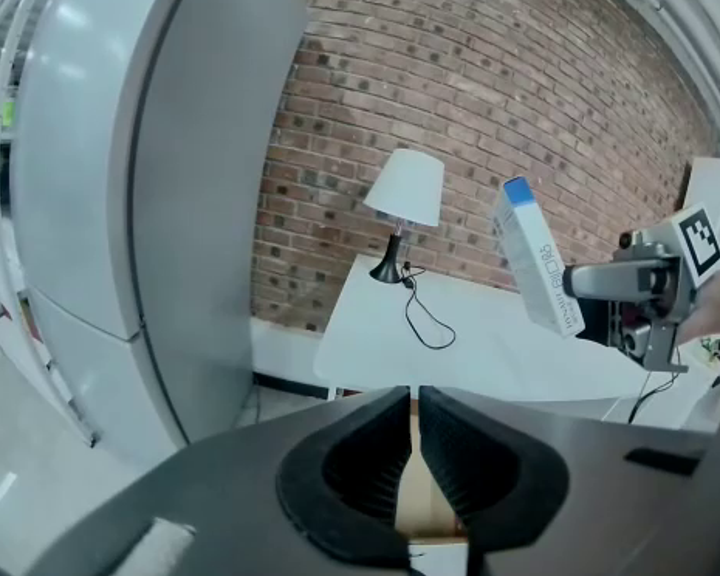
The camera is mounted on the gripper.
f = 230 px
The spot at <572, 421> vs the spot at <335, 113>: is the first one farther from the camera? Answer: No
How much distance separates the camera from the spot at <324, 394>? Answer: 44.6 inches
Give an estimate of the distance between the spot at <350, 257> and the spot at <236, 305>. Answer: 17.8 inches
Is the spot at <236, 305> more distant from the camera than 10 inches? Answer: Yes
